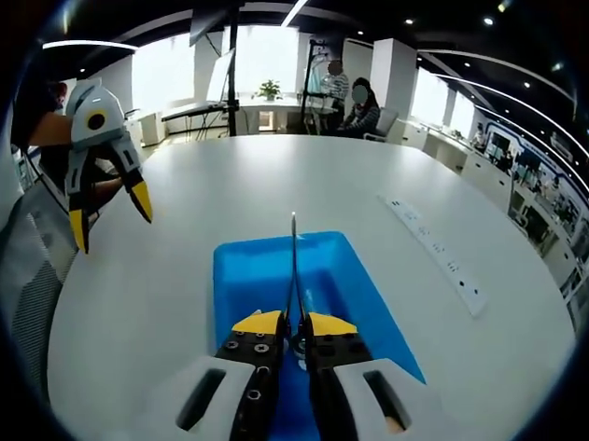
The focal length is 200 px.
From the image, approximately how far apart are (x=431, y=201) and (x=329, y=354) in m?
0.45

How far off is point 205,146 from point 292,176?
1.139 ft

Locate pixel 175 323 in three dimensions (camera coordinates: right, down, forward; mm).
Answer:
(-115, 98, 145)

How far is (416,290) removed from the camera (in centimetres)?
19.3

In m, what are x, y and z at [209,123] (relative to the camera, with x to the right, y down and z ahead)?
(-1.761, -2.023, 3.476)

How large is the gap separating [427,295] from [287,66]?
4380 mm

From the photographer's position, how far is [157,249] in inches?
8.42

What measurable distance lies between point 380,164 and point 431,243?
33.0cm

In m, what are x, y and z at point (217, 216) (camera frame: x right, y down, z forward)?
(-0.115, -0.006, 0.277)

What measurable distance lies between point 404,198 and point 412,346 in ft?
1.02

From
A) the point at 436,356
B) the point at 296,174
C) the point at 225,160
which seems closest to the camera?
the point at 436,356

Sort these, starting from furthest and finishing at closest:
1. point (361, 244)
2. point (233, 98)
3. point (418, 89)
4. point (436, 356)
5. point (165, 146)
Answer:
point (418, 89), point (233, 98), point (165, 146), point (361, 244), point (436, 356)

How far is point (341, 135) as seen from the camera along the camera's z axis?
1.93 metres

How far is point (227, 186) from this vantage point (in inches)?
13.73

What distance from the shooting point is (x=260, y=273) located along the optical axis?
7.37 inches

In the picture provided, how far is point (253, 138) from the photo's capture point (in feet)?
2.04

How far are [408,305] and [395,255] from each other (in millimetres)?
77

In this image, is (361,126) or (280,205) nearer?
(280,205)

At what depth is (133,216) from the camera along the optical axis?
26.1cm

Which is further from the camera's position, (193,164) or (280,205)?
(193,164)

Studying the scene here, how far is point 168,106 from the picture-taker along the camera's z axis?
3.12m

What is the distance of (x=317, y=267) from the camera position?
0.20 meters

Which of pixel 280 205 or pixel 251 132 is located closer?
pixel 280 205
